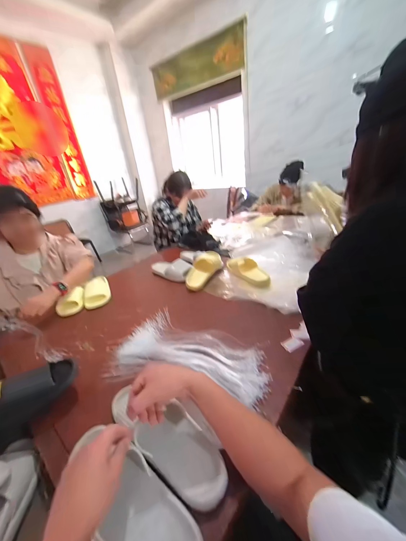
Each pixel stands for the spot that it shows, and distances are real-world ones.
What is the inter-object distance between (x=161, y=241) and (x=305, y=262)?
111.6 cm

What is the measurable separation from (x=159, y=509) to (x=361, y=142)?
747 millimetres

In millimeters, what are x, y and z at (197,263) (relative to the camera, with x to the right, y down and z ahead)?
(-25, -33, 1010)

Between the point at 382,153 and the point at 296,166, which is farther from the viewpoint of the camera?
the point at 296,166

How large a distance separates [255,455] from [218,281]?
66.0cm

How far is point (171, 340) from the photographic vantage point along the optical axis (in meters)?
0.658

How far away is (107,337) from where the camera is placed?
72.5 centimetres

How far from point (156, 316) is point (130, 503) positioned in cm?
49.8

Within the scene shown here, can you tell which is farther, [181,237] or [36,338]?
[181,237]

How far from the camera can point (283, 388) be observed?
49.1 centimetres

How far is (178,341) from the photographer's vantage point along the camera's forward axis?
651 millimetres

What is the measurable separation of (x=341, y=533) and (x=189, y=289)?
71.5 cm

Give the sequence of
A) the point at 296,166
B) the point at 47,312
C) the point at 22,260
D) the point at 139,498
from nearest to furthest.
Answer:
1. the point at 139,498
2. the point at 47,312
3. the point at 22,260
4. the point at 296,166

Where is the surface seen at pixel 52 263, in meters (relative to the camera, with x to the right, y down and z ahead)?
(-0.735, -0.033, 1.047)

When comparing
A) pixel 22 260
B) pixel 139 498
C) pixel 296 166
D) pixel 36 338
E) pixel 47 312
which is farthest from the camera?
pixel 296 166

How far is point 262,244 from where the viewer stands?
1287mm

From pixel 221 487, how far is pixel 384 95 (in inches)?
28.67

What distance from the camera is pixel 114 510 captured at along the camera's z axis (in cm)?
33.0

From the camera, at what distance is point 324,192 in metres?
0.696

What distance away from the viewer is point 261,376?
20.11 inches

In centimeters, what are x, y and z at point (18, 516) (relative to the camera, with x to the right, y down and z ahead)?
(-33.1, 44.0, 38.4)

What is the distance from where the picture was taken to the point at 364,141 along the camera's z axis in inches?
16.66

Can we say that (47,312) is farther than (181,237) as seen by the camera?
No
